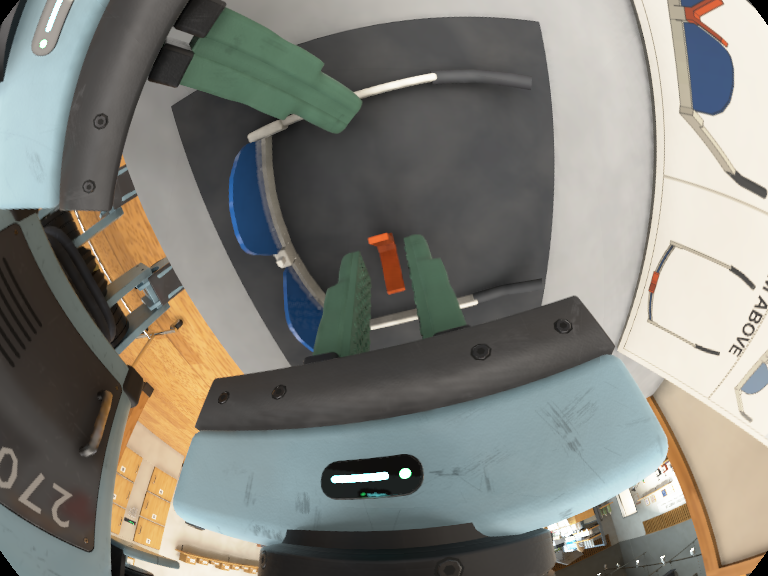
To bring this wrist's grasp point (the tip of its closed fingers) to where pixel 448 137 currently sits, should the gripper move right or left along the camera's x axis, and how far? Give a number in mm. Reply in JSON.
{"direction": "right", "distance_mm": 33}

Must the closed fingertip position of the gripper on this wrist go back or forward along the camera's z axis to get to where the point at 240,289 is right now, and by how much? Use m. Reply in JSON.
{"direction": "forward", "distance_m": 0.037}

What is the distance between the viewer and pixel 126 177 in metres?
0.311

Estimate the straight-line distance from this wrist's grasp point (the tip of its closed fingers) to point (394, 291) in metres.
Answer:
0.018

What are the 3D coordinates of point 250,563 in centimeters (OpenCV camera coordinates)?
(-284.0, 586.1, 338.2)

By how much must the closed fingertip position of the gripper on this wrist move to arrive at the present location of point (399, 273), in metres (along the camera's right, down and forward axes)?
(0.007, 0.008, 0.004)

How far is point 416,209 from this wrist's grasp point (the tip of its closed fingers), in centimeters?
3.5

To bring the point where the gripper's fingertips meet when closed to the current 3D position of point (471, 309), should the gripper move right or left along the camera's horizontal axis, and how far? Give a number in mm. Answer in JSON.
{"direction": "right", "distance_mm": 64}

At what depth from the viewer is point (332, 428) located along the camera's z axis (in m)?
0.053

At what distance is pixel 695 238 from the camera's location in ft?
0.391

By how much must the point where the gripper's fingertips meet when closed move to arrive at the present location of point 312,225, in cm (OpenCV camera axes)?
(-4.4, -2.2, 0.9)

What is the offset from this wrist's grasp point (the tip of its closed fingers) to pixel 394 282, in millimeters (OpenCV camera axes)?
(4, 13, 3)

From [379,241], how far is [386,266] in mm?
26

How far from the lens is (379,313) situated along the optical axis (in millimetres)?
201

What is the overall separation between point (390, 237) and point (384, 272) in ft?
0.072

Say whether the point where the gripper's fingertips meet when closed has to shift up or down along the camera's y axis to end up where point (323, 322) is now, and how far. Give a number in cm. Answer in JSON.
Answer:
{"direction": "down", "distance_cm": 2.9}

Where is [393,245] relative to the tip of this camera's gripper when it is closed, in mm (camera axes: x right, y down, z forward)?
(4, -9, 10)

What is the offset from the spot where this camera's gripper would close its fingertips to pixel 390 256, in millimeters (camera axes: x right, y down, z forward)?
(2, -3, 10)

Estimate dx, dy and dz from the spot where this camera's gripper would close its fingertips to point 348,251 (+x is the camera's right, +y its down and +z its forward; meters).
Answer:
(-0.023, -0.007, 0.020)
